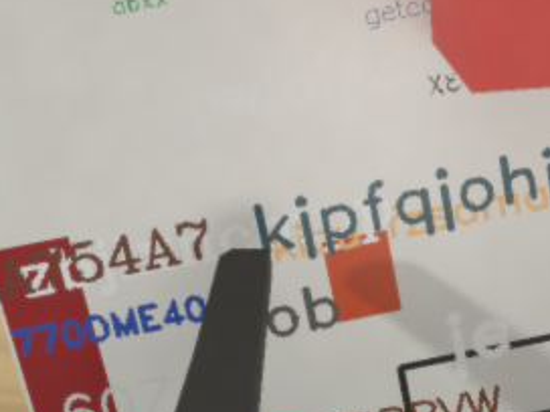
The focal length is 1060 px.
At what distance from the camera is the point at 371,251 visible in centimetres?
15.9

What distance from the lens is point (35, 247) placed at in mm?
159

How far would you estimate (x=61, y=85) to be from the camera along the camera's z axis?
152 mm

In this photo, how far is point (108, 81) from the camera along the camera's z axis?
0.151 metres

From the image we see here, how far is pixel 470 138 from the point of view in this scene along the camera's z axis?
0.502 feet

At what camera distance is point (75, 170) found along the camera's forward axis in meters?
0.156

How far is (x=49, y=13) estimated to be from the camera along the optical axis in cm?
14.9

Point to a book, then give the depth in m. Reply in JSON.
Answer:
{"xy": [292, 93], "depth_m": 0.151}
